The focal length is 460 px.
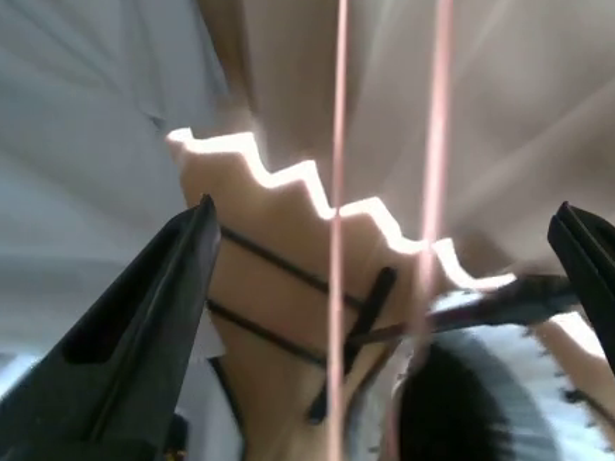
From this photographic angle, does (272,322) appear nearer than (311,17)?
No

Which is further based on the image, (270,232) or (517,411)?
(270,232)

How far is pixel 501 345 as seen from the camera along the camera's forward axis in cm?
73.4

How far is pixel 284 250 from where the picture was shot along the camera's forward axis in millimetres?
1078

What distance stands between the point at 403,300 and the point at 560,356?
45.7cm

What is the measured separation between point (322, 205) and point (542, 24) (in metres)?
0.70

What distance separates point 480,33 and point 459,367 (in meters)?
0.66

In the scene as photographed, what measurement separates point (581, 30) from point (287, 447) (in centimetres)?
94.5

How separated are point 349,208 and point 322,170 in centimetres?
11.0

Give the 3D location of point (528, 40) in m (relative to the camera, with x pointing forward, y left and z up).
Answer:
(0.470, -0.235, 0.203)

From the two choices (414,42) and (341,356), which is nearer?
(414,42)

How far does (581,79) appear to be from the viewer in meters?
0.48

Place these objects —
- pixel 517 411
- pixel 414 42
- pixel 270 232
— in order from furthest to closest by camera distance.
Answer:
pixel 270 232
pixel 517 411
pixel 414 42

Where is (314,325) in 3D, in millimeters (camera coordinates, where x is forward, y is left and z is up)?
(1054, -18, -217)

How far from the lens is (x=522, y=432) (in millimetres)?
812

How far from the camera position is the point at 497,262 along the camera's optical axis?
1014mm

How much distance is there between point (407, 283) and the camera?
107.3 cm

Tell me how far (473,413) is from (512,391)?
15.6cm

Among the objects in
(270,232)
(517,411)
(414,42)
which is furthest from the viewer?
(270,232)

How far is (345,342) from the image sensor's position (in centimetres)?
104.4

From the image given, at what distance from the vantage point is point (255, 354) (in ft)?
3.41

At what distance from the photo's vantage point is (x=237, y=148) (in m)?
1.11

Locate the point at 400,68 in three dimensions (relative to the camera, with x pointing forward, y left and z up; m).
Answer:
(0.616, -0.126, 0.219)
